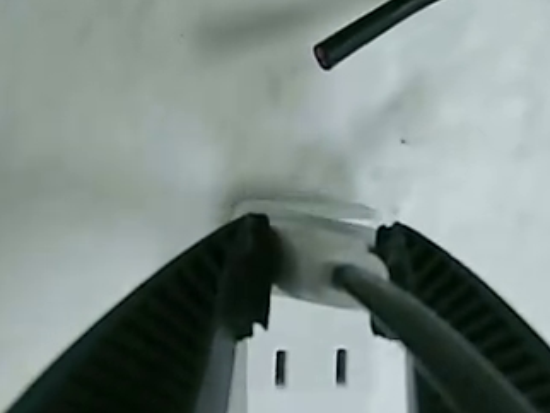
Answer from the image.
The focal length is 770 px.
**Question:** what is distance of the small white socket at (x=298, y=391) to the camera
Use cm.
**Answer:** 16.4 cm.

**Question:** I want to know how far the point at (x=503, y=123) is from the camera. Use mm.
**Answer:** 180 mm.

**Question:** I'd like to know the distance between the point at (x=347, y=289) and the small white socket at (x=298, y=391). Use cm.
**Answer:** 6.1 cm.

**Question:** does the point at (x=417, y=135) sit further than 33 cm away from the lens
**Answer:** No.

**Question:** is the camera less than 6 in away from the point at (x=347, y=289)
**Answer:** Yes.

